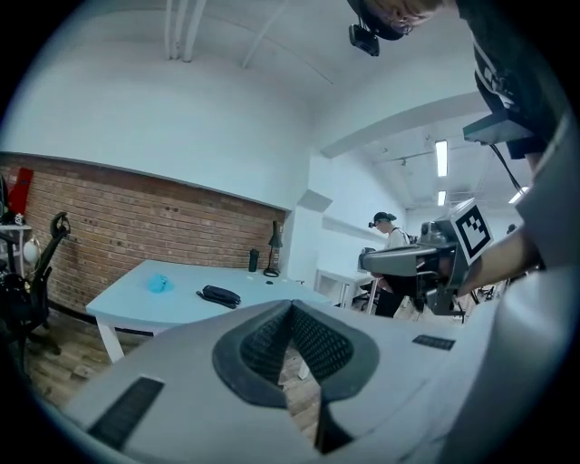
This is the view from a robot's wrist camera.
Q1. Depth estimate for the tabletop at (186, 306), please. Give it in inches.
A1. 17.5

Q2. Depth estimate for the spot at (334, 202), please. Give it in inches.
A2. 72.4

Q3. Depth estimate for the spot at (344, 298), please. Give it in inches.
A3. 85.1

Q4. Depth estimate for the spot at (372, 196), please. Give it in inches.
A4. 101.0

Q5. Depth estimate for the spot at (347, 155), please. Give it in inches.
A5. 81.5

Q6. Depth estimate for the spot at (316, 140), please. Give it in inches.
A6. 56.2

